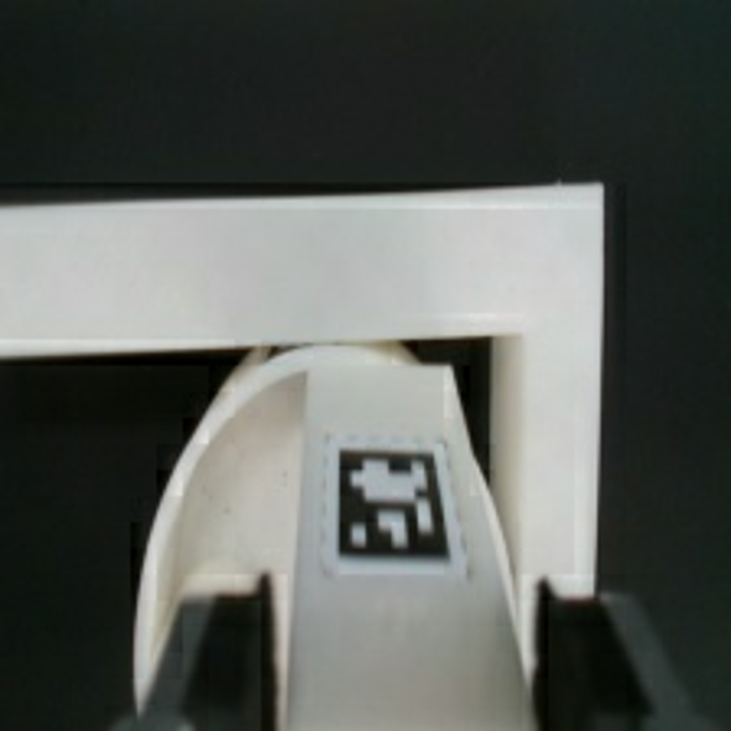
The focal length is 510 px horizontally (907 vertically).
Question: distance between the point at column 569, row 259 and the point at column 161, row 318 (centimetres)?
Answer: Best guess: 10.2 cm.

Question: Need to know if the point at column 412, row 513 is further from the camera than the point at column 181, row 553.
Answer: no

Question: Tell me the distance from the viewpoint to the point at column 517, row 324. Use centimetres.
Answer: Roughly 13.2 cm from the viewpoint.

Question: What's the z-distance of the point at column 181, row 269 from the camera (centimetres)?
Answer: Its depth is about 12.6 cm.

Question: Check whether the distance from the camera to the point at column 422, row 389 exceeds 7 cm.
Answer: yes

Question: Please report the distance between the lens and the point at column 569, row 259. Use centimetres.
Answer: Looks like 13.1 cm.

